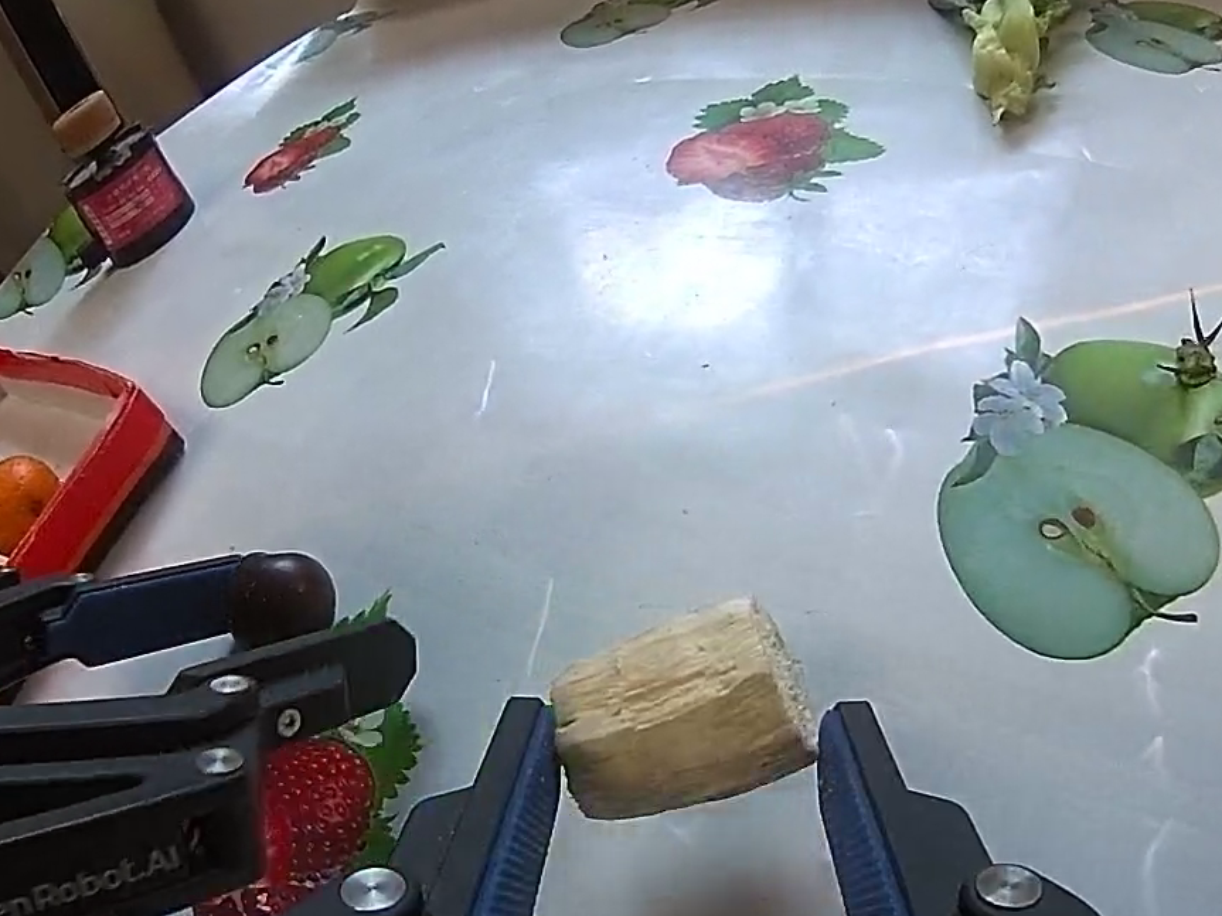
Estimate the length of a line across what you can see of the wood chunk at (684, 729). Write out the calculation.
Actual size ≈ 2.6 cm
Edges: (650, 631), (709, 799)
Size in the image = √((709 − 650)² + (799 − 631)²) = 178 px
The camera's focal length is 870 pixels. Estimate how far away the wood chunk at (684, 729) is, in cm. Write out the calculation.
Depth = focal length × actual size ÷ size in the image = 870 × 2.6 ÷ 178 = 12.7 cm
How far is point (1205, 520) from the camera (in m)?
0.16
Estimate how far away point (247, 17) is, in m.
1.61
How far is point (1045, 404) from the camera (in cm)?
18.8
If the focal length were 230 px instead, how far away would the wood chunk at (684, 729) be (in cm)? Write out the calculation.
Depth = focal length × actual size ÷ size in the image = 230 × 2.6 ÷ 178 = 3.4 cm
